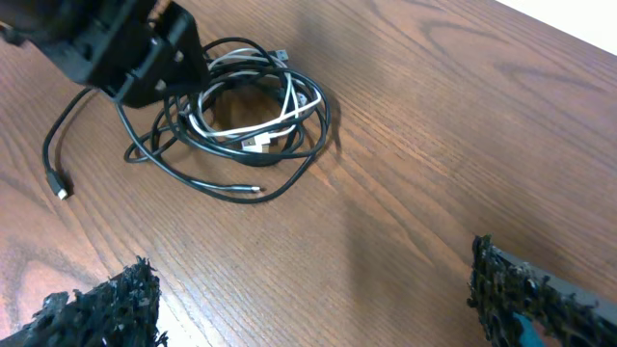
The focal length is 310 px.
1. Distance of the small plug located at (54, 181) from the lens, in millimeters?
281 millimeters
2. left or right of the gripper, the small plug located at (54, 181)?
left
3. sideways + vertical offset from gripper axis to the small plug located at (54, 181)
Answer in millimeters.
left 229 millimeters, then down 54 millimeters
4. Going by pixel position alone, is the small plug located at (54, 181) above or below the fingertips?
above
